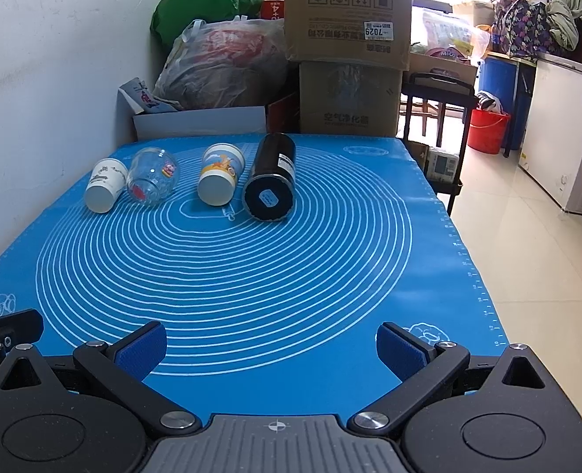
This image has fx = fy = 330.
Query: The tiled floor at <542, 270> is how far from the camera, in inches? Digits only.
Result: 40.3
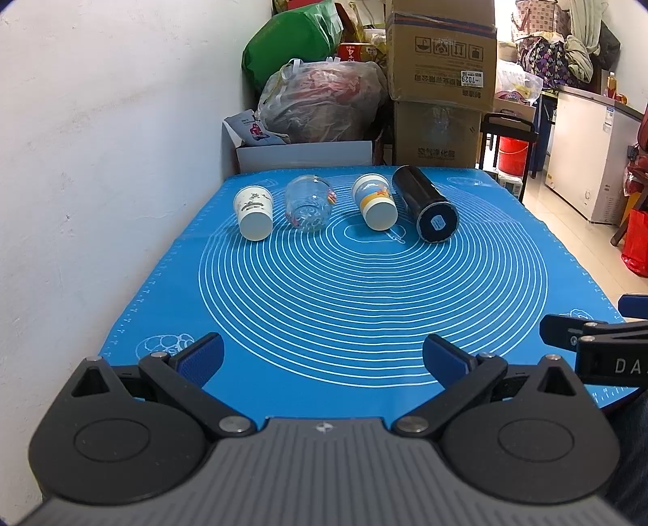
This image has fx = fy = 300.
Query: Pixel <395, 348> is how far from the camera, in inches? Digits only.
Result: 11.0
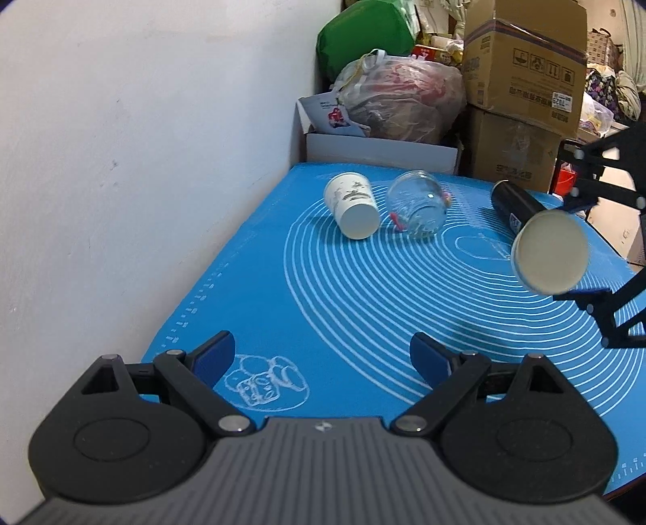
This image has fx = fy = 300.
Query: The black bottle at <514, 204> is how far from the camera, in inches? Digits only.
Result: 15.3
